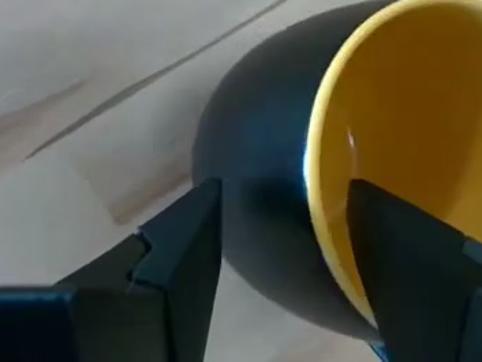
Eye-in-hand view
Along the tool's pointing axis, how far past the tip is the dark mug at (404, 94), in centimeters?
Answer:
approximately 5 centimeters
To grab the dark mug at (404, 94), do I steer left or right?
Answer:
right
